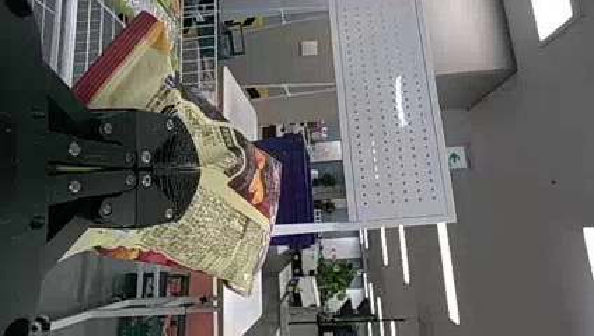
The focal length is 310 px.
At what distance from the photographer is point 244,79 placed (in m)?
2.454

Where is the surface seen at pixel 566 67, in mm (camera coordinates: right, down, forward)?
(1584, -591, 1803)

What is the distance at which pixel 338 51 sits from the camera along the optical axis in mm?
615

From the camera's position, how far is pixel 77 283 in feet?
4.669

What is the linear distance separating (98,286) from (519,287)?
2.876m

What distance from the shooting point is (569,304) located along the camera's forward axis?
1.878 meters

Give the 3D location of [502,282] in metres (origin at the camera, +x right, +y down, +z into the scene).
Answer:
(1.716, 0.988, 2.576)

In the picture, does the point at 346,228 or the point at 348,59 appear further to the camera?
the point at 348,59

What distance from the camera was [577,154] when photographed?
176.0cm

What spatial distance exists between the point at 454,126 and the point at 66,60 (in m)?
3.240

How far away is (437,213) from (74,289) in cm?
163.9

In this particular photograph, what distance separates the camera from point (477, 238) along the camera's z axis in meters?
2.959

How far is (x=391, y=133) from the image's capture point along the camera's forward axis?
581 mm

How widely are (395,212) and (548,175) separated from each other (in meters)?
2.048

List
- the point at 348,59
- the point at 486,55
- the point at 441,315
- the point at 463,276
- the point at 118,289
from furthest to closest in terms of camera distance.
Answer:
the point at 441,315, the point at 463,276, the point at 486,55, the point at 118,289, the point at 348,59

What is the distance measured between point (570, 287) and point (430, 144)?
2.071 meters

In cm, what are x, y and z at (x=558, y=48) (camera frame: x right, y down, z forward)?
(157.9, -72.9, 185.6)

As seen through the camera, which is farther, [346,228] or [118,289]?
[118,289]

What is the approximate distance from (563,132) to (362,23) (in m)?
1.934

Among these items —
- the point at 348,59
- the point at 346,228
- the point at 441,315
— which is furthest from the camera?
the point at 441,315

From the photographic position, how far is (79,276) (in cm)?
143.8

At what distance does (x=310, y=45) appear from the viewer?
243.1cm

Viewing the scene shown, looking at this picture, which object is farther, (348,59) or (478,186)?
(478,186)
